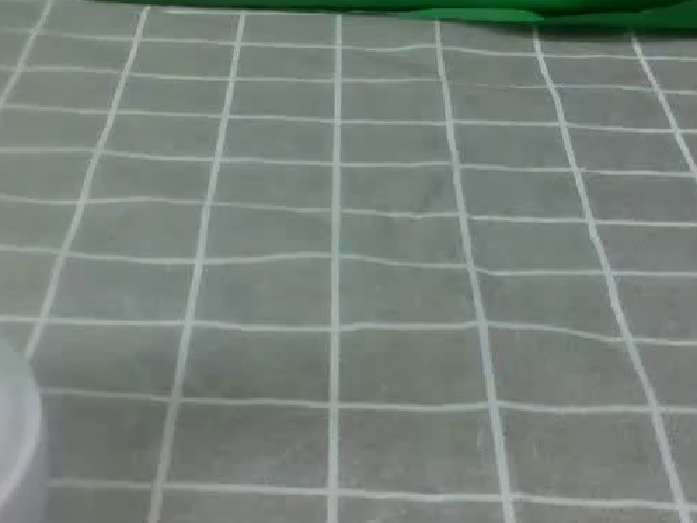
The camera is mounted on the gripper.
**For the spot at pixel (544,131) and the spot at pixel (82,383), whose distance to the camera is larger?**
the spot at pixel (544,131)

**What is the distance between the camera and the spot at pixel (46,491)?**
33.8 centimeters

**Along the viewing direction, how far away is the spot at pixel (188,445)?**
35.8 centimeters

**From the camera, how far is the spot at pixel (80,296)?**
41.8 centimeters

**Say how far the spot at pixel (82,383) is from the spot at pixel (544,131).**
24.6 centimeters

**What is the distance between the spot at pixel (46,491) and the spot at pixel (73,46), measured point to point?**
30.2 centimeters

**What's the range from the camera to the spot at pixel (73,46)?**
59.0 centimeters

